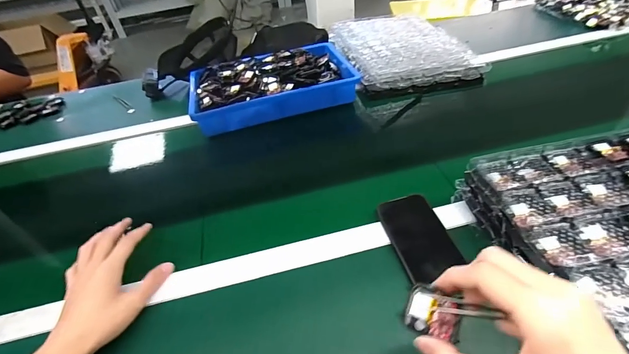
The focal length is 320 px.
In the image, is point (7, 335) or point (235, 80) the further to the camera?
point (235, 80)

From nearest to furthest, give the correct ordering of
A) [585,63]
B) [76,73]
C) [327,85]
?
[327,85]
[585,63]
[76,73]

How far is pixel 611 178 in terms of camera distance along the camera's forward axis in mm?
406

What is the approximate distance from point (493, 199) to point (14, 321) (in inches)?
25.75

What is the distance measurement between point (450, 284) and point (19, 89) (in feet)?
4.80

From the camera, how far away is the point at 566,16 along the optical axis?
0.96 m

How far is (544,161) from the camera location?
0.44 metres

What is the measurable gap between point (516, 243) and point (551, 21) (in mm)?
943

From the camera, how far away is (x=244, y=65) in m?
0.78

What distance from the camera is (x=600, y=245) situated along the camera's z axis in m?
0.34

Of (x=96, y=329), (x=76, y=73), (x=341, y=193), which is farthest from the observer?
(x=76, y=73)

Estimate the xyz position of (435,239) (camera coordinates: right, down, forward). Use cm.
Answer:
(16.5, 8.4, 43.9)

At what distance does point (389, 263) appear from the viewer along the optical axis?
17.34 inches

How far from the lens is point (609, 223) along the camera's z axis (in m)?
0.35

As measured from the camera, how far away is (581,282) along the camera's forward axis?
31.9 centimetres

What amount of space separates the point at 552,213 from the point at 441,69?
0.49 meters

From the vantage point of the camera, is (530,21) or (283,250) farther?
(530,21)

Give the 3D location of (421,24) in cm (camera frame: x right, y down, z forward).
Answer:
(28.4, -40.4, 85.4)

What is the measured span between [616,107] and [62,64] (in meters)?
3.06

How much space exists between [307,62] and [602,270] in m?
0.65

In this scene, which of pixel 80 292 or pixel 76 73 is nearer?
pixel 80 292

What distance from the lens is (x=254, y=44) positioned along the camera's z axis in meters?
0.88

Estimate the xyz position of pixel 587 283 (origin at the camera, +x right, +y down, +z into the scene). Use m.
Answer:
(0.267, 0.104, 0.316)
